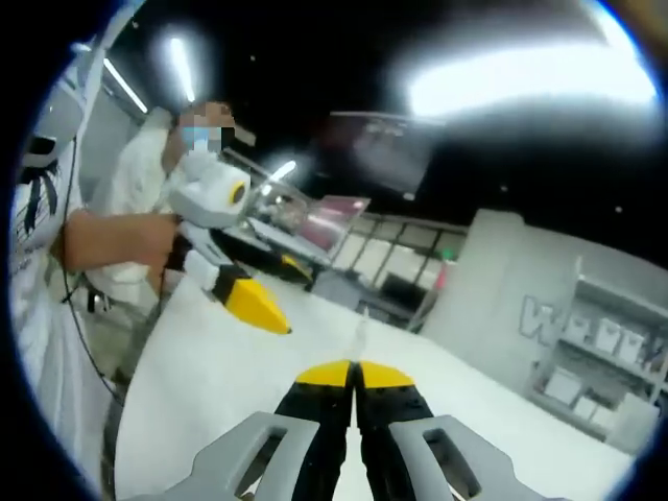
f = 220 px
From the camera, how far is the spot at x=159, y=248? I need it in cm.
14.9 cm
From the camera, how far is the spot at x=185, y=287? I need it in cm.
26.7 cm
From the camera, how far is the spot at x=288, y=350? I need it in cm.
29.7 cm
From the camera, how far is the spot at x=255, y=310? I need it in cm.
13.7 cm
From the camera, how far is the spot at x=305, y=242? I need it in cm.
84.1 cm
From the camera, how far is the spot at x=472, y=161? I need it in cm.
220.0 cm
